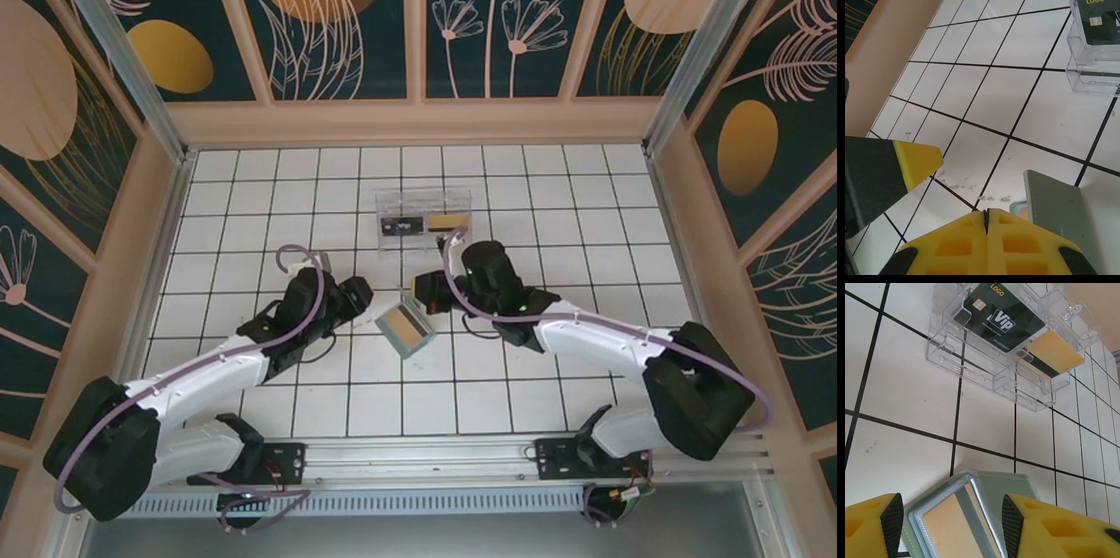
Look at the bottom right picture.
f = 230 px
What's the range from the camera to the orange card located at (950, 529)? Answer: 0.197 m.
Verify: TCP axis passes within 0.04 m of the orange card located at (950, 529). Answer: No.
